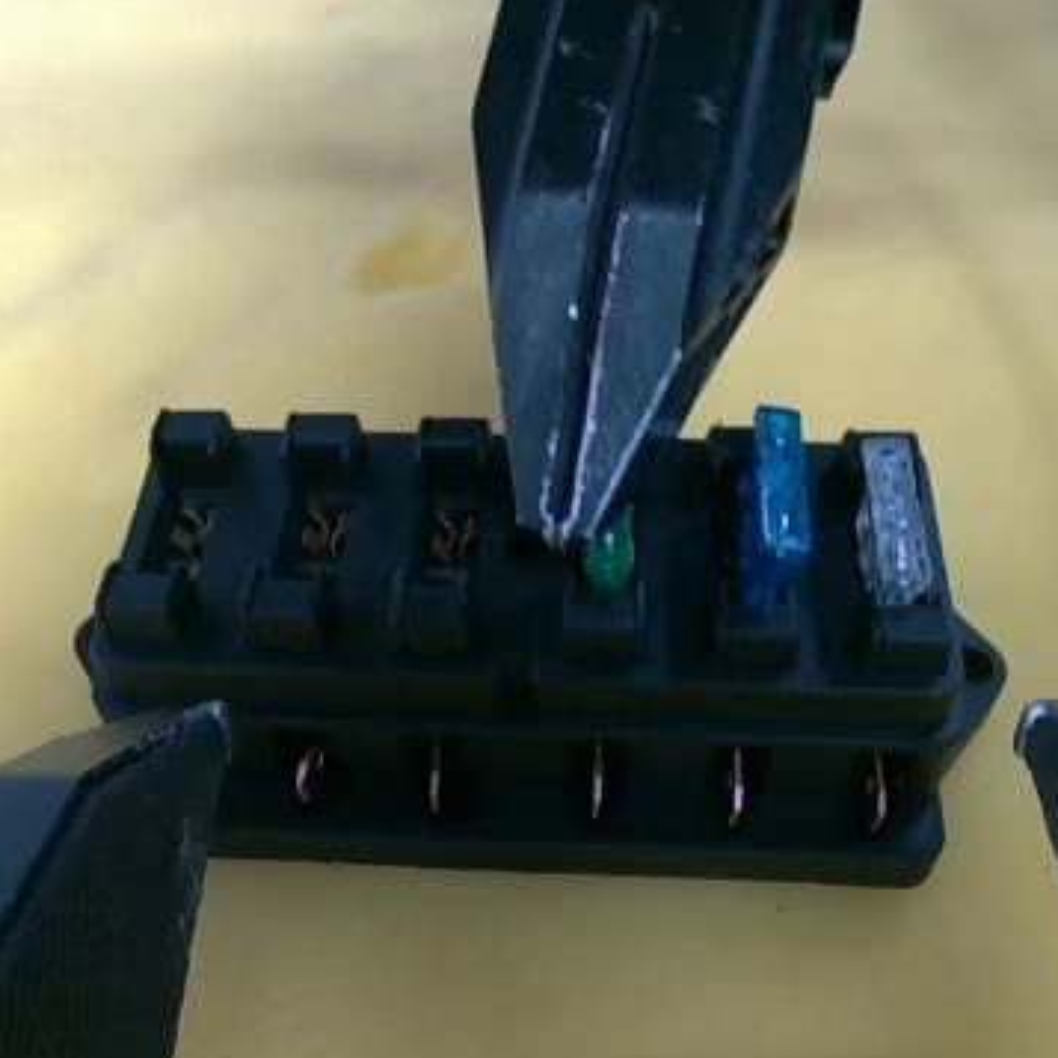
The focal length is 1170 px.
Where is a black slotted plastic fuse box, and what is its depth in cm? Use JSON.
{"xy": [451, 703], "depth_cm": 11.2}
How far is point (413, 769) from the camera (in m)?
0.120
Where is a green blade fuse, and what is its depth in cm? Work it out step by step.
Position in the image: (774, 490)
Endpoints: (774, 407), (774, 600)
Size in pixels = 600 - 407 = 193 px
Real size: about 1.8 cm
Depth = focal length * real size / size in pixels = 1170 * 1.8 / 193 = 10.9 cm
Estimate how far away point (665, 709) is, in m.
0.110
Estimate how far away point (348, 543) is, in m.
0.118
